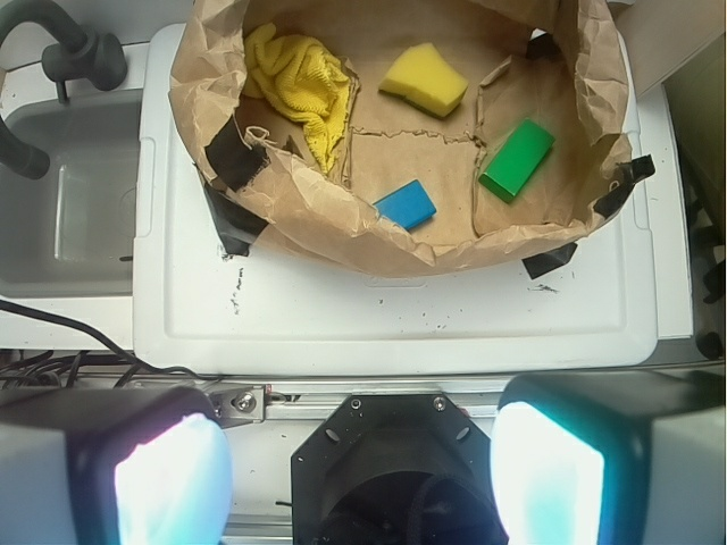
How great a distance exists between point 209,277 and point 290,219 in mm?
144

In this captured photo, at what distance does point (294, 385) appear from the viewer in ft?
0.93

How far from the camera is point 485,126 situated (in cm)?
29.5

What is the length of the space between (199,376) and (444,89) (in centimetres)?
28.9

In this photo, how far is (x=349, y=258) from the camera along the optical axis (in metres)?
0.18

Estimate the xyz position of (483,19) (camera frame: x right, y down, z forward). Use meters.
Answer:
(0.109, -0.204, 0.282)

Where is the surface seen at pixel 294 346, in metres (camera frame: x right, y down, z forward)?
(-0.039, 0.052, 0.285)

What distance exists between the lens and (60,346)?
0.30 metres

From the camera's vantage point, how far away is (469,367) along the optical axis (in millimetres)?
280

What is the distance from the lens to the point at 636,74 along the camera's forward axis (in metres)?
0.29

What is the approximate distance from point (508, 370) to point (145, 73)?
1.286 ft

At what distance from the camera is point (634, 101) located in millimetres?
295

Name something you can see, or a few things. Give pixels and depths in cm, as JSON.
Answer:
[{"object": "white tray", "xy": [399, 329], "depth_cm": 28.6}]

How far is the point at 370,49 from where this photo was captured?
0.30m

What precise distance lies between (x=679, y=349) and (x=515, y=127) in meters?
0.22
